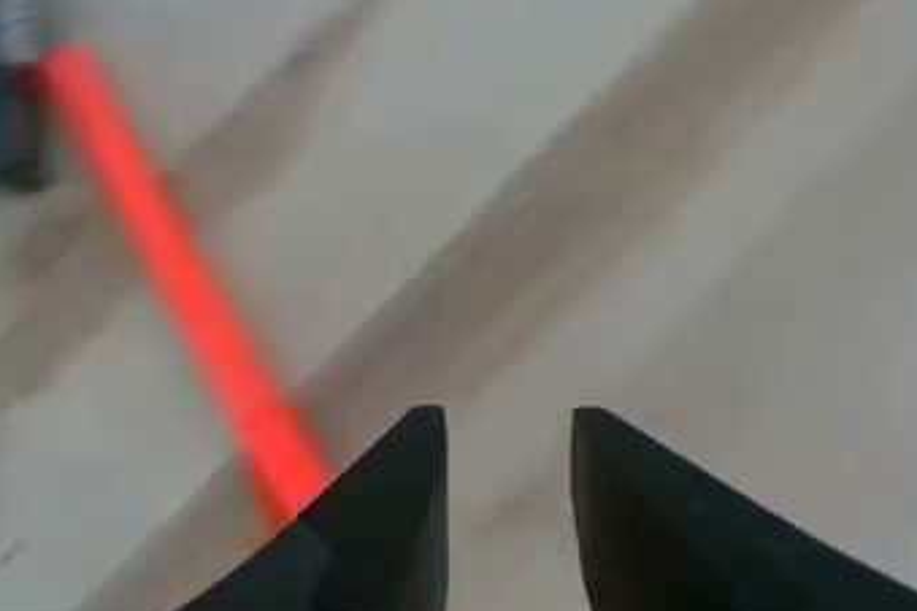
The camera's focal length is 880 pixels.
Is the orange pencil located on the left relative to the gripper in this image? Yes.
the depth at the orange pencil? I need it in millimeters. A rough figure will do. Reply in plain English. Roughly 174 millimetres from the viewpoint.
